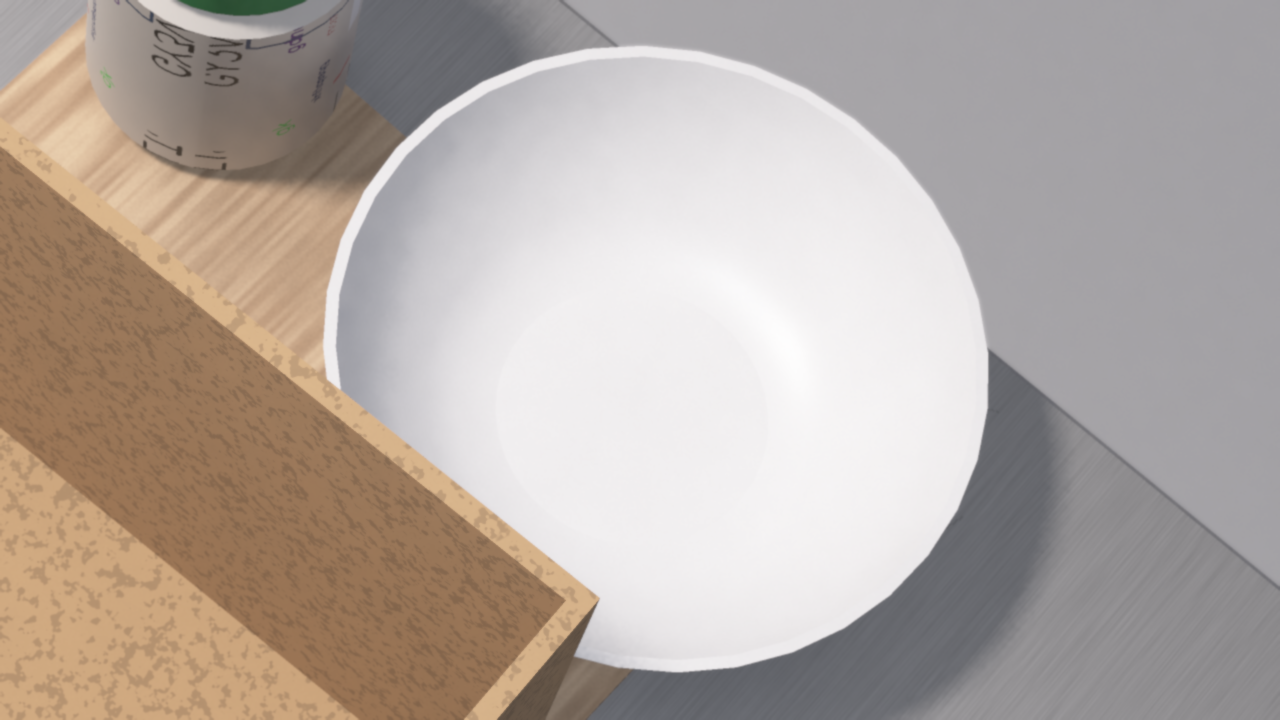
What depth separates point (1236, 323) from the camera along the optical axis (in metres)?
2.14

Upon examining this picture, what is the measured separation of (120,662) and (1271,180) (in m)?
1.25

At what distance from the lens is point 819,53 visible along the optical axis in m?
2.16

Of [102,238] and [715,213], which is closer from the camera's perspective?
[102,238]

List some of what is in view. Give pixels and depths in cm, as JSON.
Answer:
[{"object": "bowl", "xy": [671, 344], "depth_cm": 107.0}]

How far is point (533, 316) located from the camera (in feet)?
3.50

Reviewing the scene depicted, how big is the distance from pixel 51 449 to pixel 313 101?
11.1 centimetres

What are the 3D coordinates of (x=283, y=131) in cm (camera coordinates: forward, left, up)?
(105.5, 9.1, 5.8)

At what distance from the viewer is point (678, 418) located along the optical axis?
1.06 metres

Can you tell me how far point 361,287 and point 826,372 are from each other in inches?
4.95

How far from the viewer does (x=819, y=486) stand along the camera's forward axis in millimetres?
1055

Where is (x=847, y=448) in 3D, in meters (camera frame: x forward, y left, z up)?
(1.057, -0.053, -0.023)

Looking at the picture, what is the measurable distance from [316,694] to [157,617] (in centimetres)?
4.4

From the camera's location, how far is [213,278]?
3.483 ft

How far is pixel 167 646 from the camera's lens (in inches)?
40.28

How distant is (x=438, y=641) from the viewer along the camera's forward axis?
940 millimetres

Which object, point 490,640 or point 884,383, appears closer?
point 490,640
